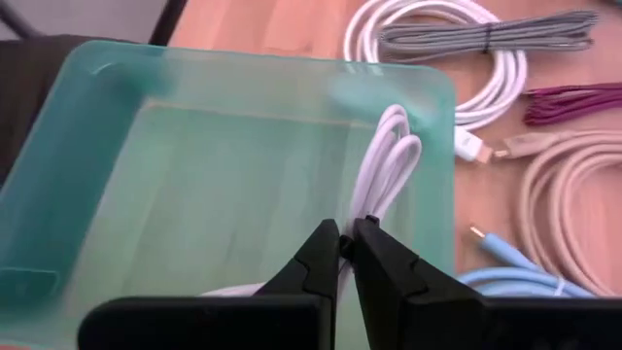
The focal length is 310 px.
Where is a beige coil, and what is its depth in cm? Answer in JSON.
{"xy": [558, 194], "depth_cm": 21.0}
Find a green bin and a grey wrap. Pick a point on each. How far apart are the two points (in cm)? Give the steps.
Green bin: at (146, 194), depth: about 24.3 cm
Grey wrap: at (486, 39), depth: about 25.0 cm
Offset in the image plane: about 29.7 cm
Depth offset = 25.0 - 24.3 = 0.7 cm
Distance = sqrt(offset in the image plane^2 + depth offset^2) = sqrt(29.7^2 + 0.7^2) = 29.7 cm
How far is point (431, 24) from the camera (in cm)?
25.7
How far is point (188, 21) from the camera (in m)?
0.30
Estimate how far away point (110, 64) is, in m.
0.23
